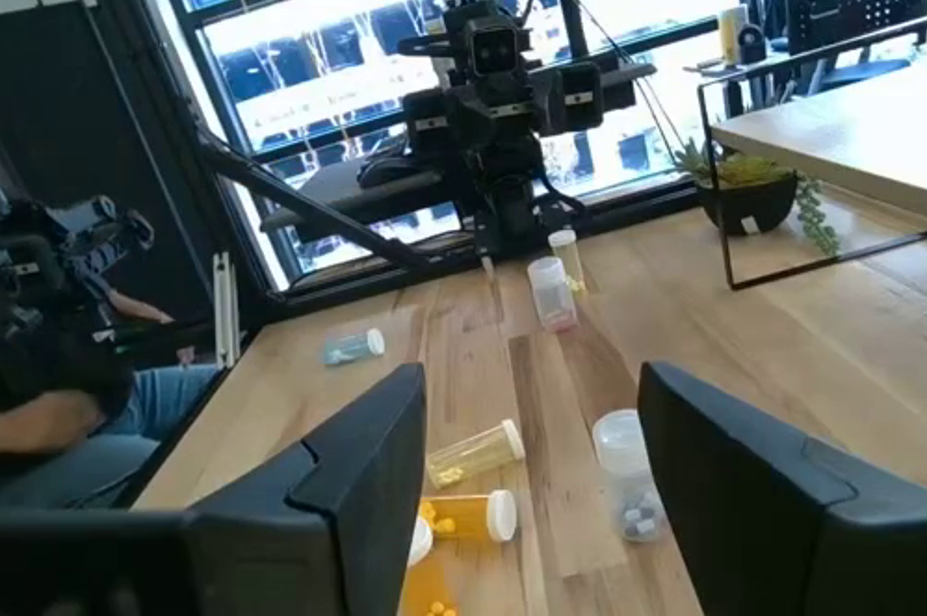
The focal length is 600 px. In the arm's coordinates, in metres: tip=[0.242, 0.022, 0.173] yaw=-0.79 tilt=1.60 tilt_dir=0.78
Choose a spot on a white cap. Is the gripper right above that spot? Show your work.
White cap: at (500, 501)
Where the gripper would land: below the image
Offset right in the image ~ -0.047 m
Offset up in the image ~ 0.174 m
Image right, in the arm's axes = (cos(yaw), sin(yaw)) = (cos(-0.79), sin(-0.79)) = (0.704, -0.710)
Image up, in the arm's axes = (-sin(yaw), cos(yaw)) = (0.710, 0.704)
Move = offset right * image right + offset up * image up = -0.047 * (0.704, -0.710) + 0.174 * (0.710, 0.704) = (0.090, 0.156) m
Goal = tip + move = (0.242, 0.022) + (0.090, 0.156) = (0.332, 0.178) m
Length of the move = sqrt(0.090**2 + 0.156**2) = 0.180 m
Lined up (within 0.02 m)? 0.180 >= 0.02, so no
